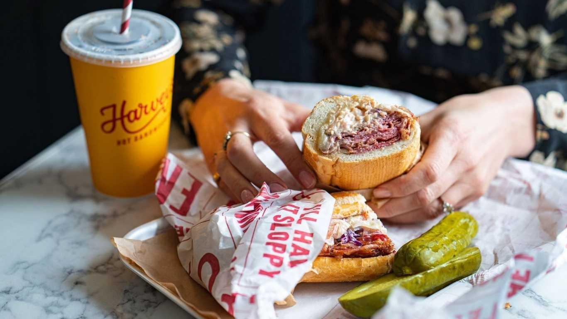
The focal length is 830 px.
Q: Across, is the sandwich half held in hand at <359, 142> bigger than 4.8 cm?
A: yes
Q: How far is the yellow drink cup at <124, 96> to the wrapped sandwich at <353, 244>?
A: about 20.8 cm
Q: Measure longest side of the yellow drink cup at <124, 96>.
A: about 14.6 cm
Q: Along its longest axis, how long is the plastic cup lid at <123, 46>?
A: about 9.1 cm
